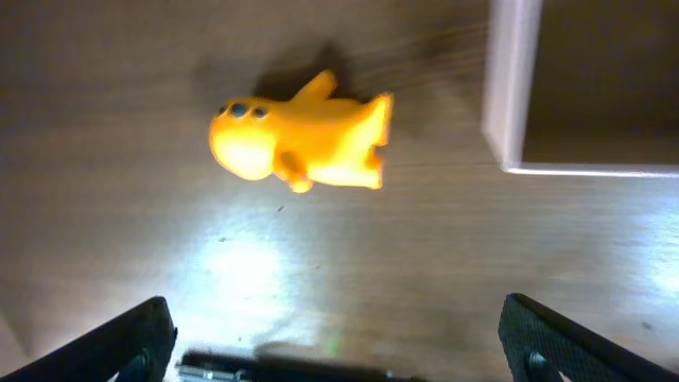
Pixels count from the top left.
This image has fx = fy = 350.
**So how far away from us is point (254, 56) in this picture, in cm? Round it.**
29

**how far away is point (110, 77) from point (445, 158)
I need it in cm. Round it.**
33

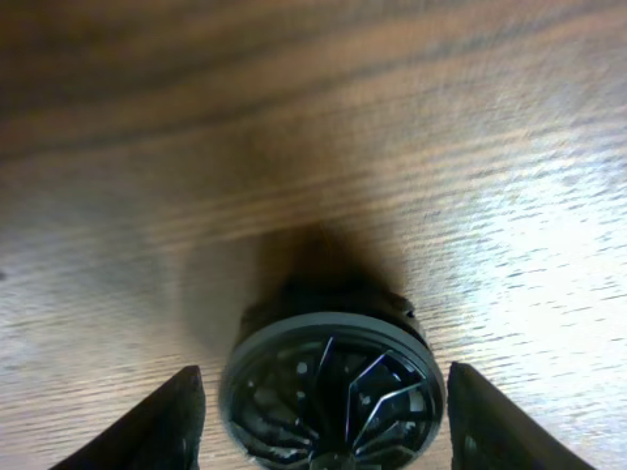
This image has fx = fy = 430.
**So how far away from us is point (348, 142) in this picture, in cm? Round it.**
9

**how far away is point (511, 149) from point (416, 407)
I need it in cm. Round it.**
6

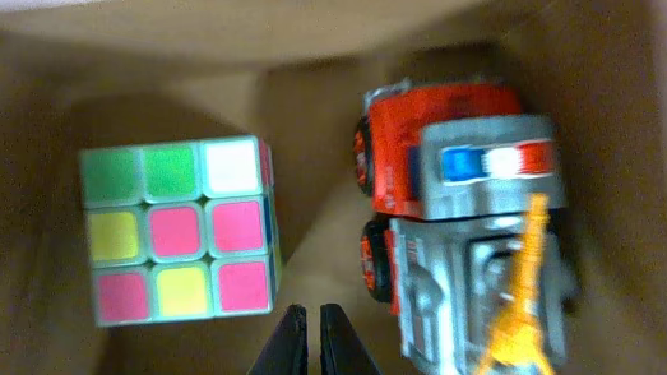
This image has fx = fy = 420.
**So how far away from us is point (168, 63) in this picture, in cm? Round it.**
15

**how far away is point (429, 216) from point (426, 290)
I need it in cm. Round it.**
2

